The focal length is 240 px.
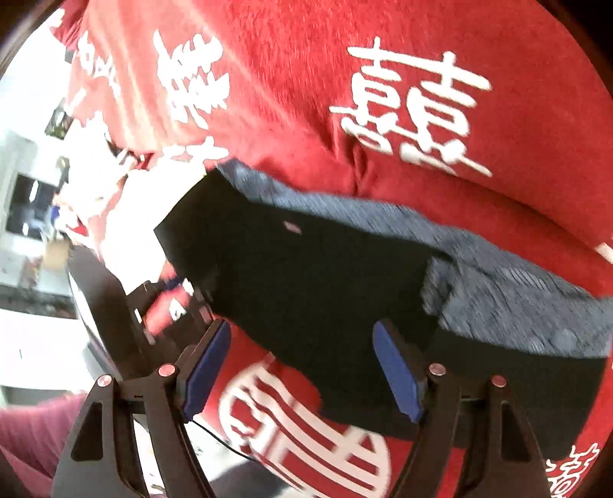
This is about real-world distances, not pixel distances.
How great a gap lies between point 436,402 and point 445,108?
0.228 meters

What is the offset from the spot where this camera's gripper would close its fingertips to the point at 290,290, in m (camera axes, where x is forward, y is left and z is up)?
(0.134, 0.013, 0.003)

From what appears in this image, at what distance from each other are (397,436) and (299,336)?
0.151 m

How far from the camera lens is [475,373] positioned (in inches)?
5.62

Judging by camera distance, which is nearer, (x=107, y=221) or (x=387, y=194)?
(x=387, y=194)

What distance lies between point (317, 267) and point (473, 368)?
19.2cm

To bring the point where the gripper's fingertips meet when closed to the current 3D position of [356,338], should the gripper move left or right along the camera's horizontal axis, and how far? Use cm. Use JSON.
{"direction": "right", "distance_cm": 5.3}

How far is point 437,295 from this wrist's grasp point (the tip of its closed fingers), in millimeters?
122

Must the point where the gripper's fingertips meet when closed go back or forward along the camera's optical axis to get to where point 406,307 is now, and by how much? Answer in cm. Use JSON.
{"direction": "forward", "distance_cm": 6.3}

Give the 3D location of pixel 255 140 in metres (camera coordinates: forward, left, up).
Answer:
(0.382, 0.082, 0.218)

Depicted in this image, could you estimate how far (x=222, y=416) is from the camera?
293 millimetres

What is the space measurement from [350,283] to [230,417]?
26.9cm

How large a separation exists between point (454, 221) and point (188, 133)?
482 mm

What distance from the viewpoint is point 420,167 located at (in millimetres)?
254

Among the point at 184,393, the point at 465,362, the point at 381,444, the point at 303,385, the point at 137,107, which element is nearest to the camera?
the point at 184,393

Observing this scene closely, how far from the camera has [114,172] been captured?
0.629 meters

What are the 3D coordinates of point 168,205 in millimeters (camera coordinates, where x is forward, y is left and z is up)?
(420, 272, 114)

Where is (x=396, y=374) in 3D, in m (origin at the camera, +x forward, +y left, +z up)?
(0.081, -0.038, -0.045)

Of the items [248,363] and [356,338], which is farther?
[248,363]

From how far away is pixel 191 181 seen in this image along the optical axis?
1.324 feet

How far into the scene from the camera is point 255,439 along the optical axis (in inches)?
10.28

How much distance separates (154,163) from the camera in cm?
55.0

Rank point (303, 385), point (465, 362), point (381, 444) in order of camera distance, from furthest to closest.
point (303, 385) → point (381, 444) → point (465, 362)

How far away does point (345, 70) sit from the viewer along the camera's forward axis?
19.4 centimetres

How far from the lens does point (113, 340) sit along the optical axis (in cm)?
10.8

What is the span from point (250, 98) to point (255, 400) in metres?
0.401
